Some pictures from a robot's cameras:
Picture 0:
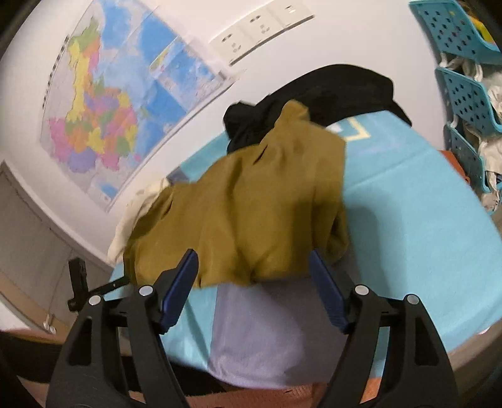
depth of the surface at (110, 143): 0.554 m
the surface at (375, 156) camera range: 0.204 m
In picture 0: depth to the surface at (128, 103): 0.457 m
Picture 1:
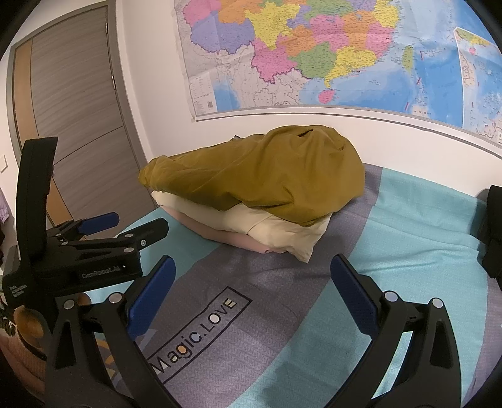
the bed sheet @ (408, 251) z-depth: 0.201 m
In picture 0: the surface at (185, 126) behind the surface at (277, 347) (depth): 0.384 m
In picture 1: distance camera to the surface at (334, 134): 0.311 m
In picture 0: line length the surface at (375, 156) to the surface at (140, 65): 0.611 m
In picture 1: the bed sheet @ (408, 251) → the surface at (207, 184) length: 0.293 m
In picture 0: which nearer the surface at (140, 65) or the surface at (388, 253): the surface at (388, 253)
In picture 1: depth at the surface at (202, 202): 0.249 m
